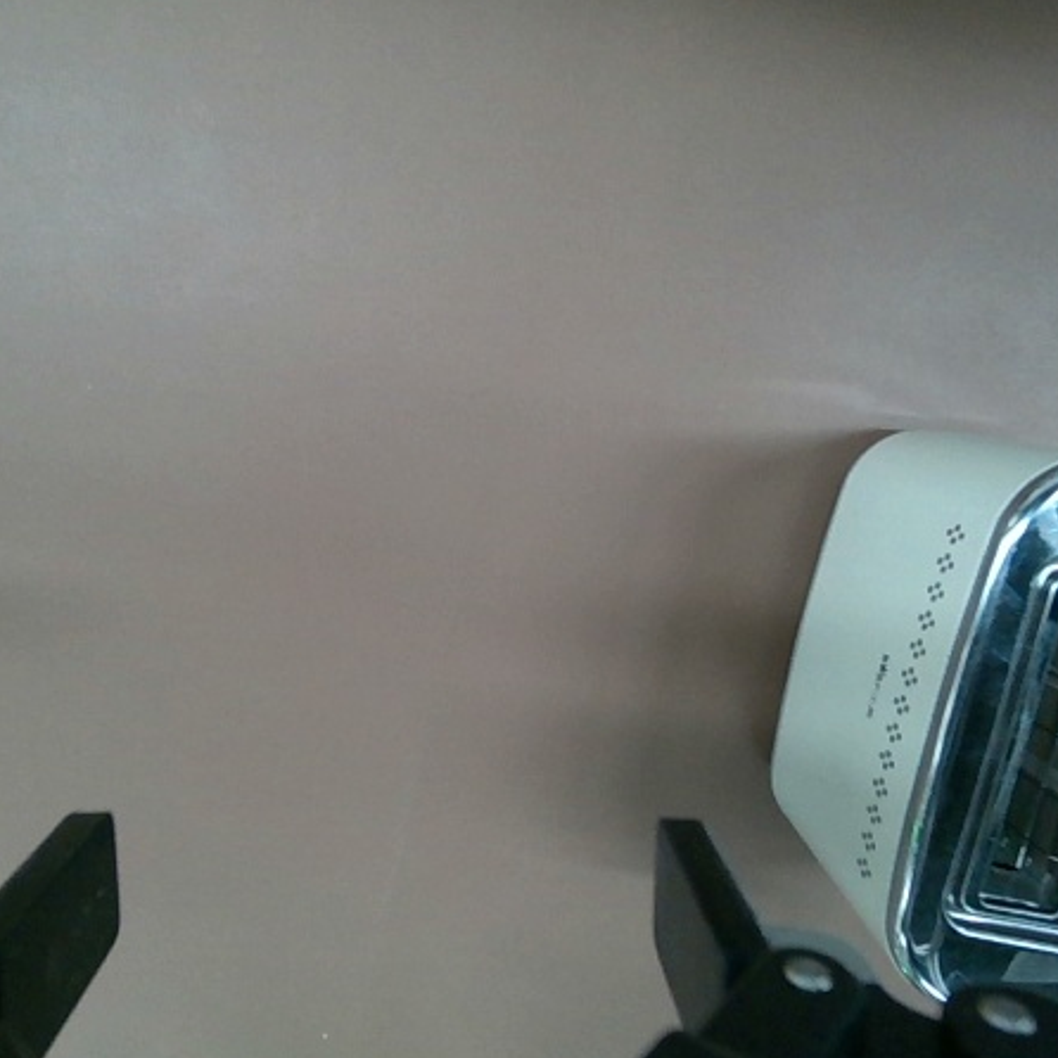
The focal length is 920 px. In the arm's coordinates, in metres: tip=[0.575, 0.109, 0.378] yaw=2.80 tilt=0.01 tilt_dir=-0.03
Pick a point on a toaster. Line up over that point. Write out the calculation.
Toaster: pixel (988, 767)
Going straight down, the gripper lands at: (438, 529)
Offset right in the image ≈ 0.228 m
Offset up in the image ≈ -0.075 m
Image right, in the arm's axes = (cos(yaw), sin(yaw)) = (cos(2.80), sin(2.80)) = (-0.942, 0.335)
Image up, in the arm's axes = (-sin(yaw), cos(yaw)) = (-0.335, -0.942)
Move = offset right * image right + offset up * image up = 0.228 * (-0.942, 0.335) + (-0.075) * (-0.335, -0.942) = (-0.190, 0.147) m
Goal = tip + move = (0.575, 0.109) + (-0.190, 0.147) = (0.385, 0.256) m
Length of the move = sqrt((-0.190)^2 + 0.147^2) = 0.240 m
Already lined up (within 0.02 m)? 0.240 >= 0.02, so no
